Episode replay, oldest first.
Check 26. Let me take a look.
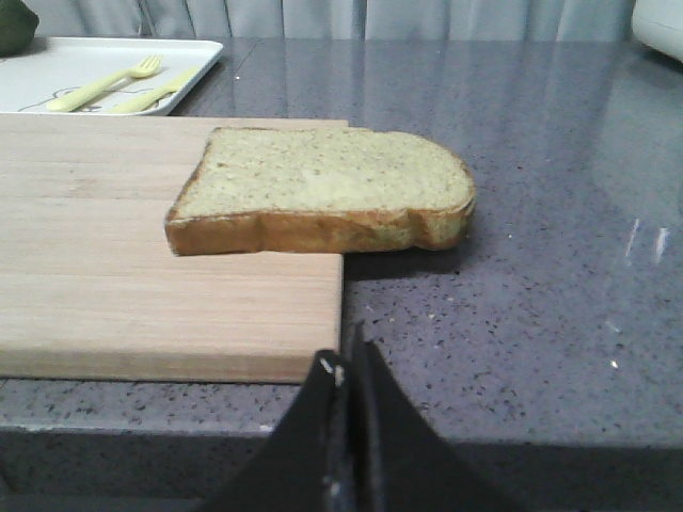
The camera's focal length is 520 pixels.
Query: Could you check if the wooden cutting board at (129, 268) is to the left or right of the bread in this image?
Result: left
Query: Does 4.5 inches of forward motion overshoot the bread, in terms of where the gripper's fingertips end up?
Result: no
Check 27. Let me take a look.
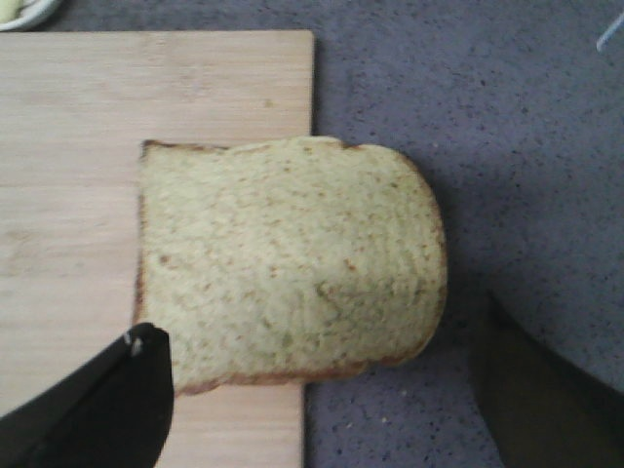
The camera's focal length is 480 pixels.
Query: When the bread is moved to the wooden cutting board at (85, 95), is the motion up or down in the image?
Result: up
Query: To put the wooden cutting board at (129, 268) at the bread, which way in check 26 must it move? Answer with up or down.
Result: up
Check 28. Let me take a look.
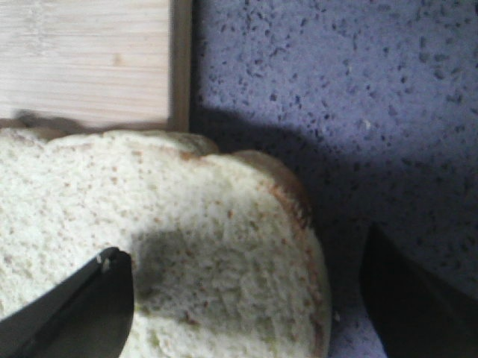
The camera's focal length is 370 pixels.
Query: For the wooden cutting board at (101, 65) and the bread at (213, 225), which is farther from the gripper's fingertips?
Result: the wooden cutting board
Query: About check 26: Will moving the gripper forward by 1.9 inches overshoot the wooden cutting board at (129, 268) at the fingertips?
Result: no
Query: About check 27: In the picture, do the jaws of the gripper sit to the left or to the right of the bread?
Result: right
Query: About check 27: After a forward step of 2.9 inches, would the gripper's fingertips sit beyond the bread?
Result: no
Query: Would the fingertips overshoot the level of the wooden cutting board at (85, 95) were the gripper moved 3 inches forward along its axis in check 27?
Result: no
